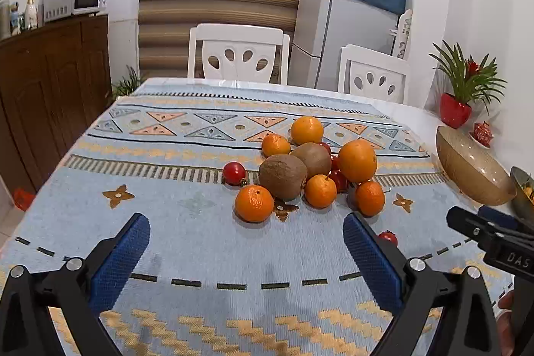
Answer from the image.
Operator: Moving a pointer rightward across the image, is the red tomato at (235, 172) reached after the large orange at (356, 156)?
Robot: no
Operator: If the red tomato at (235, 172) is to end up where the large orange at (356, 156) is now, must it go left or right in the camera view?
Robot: right
